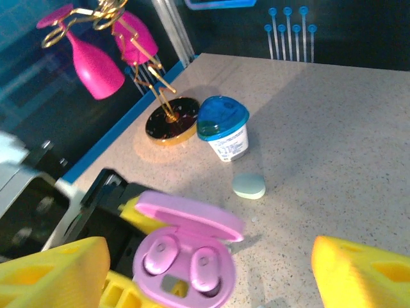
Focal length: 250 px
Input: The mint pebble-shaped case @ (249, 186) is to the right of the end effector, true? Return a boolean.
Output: True
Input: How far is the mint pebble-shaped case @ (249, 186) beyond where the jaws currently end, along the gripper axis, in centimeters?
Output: The mint pebble-shaped case @ (249, 186) is 30 cm ahead.
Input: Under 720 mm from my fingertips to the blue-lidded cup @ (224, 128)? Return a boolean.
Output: True
